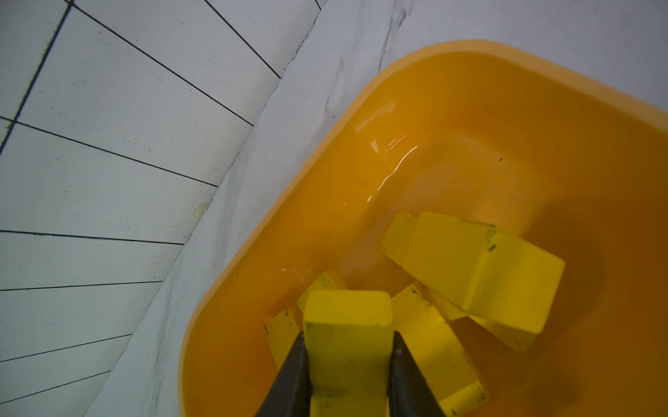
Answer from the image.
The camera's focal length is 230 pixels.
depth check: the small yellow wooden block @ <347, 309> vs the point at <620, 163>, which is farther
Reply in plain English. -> Of the two, the small yellow wooden block @ <347, 309> and the point at <620, 163>, the farther is the point at <620, 163>.
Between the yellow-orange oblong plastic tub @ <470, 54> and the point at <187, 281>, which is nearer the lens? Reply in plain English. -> From the camera's viewpoint, the closer of the point at <187, 281> and the yellow-orange oblong plastic tub @ <470, 54> is the yellow-orange oblong plastic tub @ <470, 54>.
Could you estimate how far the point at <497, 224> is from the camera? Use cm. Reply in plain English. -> The point at <497, 224> sits 13.8 centimetres from the camera.
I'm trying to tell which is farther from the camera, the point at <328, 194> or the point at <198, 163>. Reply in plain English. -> Depth comparison of the point at <328, 194> and the point at <198, 163>: the farther is the point at <198, 163>.
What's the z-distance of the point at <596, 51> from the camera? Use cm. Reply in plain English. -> Along the camera's viewing axis, the point at <596, 51> is 13.5 centimetres out.
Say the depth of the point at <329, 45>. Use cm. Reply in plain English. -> The estimated depth of the point at <329, 45> from the camera is 21.4 centimetres.
